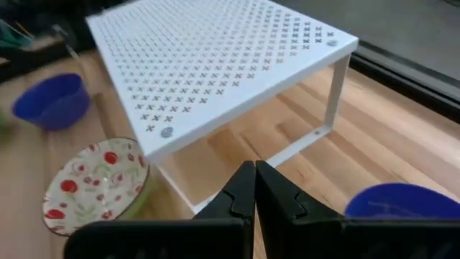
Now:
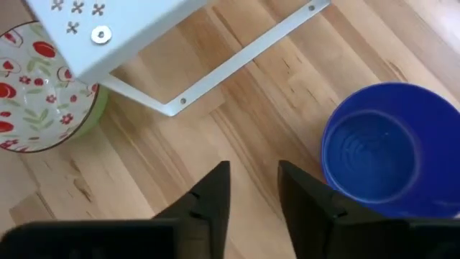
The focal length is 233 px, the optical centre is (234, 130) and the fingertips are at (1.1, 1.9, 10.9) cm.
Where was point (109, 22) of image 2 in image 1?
[174, 125]
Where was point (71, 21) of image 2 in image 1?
[150, 124]
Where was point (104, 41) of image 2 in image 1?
[169, 135]
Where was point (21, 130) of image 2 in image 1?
[69, 220]
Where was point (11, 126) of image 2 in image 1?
[63, 216]
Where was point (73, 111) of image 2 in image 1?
[114, 208]
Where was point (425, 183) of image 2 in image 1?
out of view
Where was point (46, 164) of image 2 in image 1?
out of view
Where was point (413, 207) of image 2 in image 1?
out of view
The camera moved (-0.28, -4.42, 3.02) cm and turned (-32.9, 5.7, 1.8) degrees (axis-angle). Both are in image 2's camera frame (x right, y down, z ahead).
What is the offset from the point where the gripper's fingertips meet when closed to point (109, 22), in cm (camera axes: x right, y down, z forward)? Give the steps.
In image 1: (174, 125)
Lens distortion: small
Without the rotation = (174, 125) rotated by (32.9, -5.7, -1.8) degrees = (130, -28)
Disparity in y = -28 - 22 = -50 px
Pixels from centre = -28 - 130 = -158 px
Depth = (focal length × move down - pixels from centre × move ahead) / disparity = (233 × (-4.42) - (-158) × 3.02) / (-50) = (-1029.86 - (-477.16)) / (-50) = -552.7 / (-50) = 11.1 cm
Right of the camera = (x - centre x) × depth / focal length = (109 - 234) × 11.1 / 233 = -6.0 cm
Down from the camera = (y - centre y) × depth / focal length = (22 - 130) × 11.1 / 233 = -5.1 cm
Offset = (right, down, depth) - fingertips = (-6.0, -5.1, 11.1) - (1.1, 1.9, 10.9) = (-7.1, -7.0, 0.2) cm
Would closing now pinch that exact spot? no
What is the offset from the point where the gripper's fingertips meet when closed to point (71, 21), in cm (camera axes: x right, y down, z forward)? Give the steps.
In image 1: (150, 124)
Lens distortion: small
Without the rotation = (150, 124) rotated by (32.9, -5.7, -1.8) degrees = (98, -30)
Disparity in y = -30 - 21 = -51 px
Pixels from centre = -30 - 130 = -160 px
Depth = (focal length × move down - pixels from centre × move ahead) / disparity = (233 × (-4.42) - (-160) × 3.02) / (-51) = (-1029.86 - (-483.2)) / (-51) = -546.66 / (-51) = 10.7 cm
Right of the camera = (x - centre x) × depth / focal length = (71 - 234) × 10.7 / 233 = -7.5 cm
Down from the camera = (y - centre y) × depth / focal length = (21 - 130) × 10.7 / 233 = -5.0 cm
Offset = (right, down, depth) - fingertips = (-7.5, -5.0, 10.7) - (1.1, 1.9, 10.9) = (-8.6, -6.9, -0.2) cm
Would closing now pinch that exact spot? no
